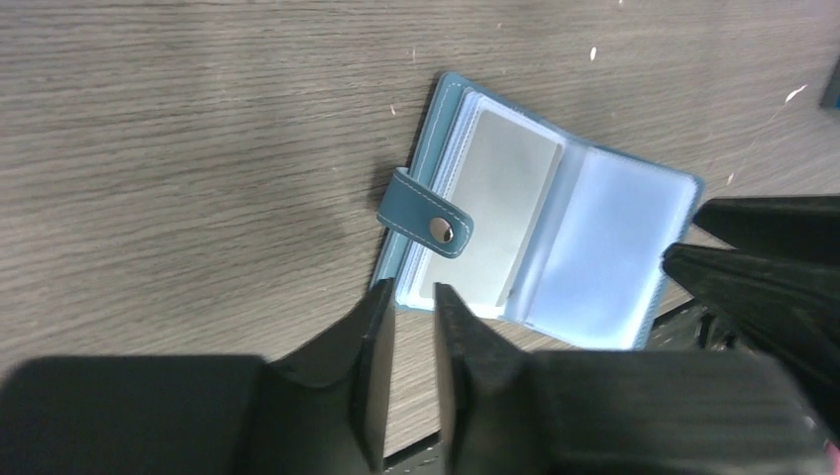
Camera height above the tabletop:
0.158 meters
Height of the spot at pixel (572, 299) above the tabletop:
0.028 meters
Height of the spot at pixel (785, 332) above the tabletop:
0.118 meters
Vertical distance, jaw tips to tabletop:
0.040 meters
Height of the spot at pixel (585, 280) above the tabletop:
0.030 meters
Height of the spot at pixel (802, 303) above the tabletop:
0.122 meters
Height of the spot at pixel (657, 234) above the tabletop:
0.046 meters
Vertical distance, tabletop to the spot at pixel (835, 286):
0.126 meters
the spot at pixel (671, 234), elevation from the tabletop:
0.050 meters
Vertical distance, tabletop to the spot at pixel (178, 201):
0.000 meters
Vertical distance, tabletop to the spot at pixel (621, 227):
0.035 meters
